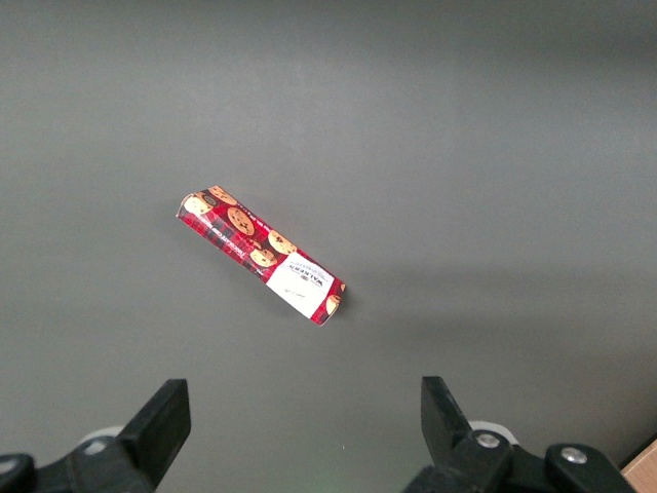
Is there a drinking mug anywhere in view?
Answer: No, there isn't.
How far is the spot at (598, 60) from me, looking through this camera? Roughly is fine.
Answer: 52 centimetres
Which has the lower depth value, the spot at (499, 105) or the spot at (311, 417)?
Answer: the spot at (499, 105)
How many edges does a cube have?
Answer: A cube has twelve edges.
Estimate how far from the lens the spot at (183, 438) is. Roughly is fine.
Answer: 13 centimetres
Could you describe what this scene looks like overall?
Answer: A small red plaid package decorated with cookie pictures and a white label lies at an angle on a plain gray surface. Two black gripper fingers with metal screws reach in from the bottom corners. A bit of light brown material shows at the lower right edge.
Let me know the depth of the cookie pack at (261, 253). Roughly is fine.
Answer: 52 centimetres
